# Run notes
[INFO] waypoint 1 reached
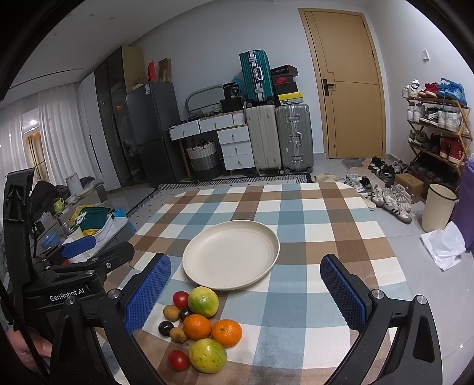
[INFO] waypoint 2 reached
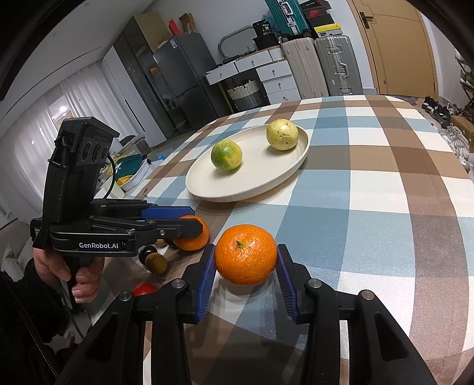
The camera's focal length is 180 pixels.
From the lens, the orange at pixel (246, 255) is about 0.1 meters away.
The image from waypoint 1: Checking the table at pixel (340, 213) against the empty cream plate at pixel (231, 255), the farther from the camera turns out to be the table.
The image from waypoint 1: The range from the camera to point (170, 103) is 2.1 meters.
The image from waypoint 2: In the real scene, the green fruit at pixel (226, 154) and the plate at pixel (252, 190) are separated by 0.1 meters, point to point.
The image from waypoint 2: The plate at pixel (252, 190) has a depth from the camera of 0.2 meters.
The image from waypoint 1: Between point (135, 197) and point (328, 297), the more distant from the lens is point (135, 197).
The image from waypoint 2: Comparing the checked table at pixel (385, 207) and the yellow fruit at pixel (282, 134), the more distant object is the yellow fruit.
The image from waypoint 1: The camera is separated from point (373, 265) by 0.3 meters.
